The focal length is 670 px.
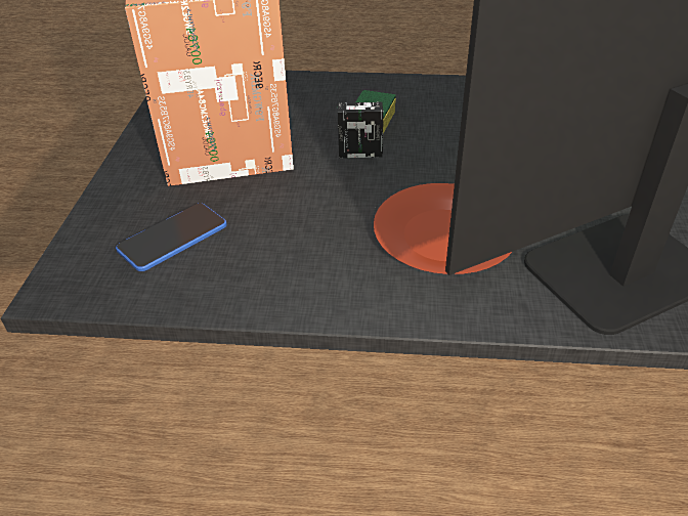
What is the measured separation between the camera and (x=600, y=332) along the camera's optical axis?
814mm

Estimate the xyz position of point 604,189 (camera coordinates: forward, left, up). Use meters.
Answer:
(0.761, -0.299, 0.078)

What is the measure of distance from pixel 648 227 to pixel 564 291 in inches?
5.07

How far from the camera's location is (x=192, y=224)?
98.4 centimetres

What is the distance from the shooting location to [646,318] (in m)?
0.83

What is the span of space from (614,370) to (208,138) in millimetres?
1446

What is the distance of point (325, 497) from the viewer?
5.467 ft

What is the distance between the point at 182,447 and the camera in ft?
5.85

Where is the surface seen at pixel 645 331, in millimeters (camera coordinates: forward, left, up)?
(819, -373, -91)

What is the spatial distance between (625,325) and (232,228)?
55.3cm

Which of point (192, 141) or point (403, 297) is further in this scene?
point (192, 141)

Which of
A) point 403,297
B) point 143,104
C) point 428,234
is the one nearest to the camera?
point 403,297

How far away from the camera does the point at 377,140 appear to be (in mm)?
1102

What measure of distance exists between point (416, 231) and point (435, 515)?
0.94 metres

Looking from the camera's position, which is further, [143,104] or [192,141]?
[143,104]

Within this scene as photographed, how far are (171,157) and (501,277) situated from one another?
0.53m

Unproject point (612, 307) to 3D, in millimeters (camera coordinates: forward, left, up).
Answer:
(837, -340, -63)

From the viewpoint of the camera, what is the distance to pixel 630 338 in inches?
31.94

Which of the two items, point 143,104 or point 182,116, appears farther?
point 143,104

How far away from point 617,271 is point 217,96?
615mm

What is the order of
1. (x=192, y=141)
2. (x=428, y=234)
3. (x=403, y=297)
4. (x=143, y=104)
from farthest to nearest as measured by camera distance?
(x=143, y=104), (x=192, y=141), (x=428, y=234), (x=403, y=297)

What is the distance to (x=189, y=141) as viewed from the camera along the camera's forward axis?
40.53 inches

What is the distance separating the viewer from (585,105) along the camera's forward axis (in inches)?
25.94
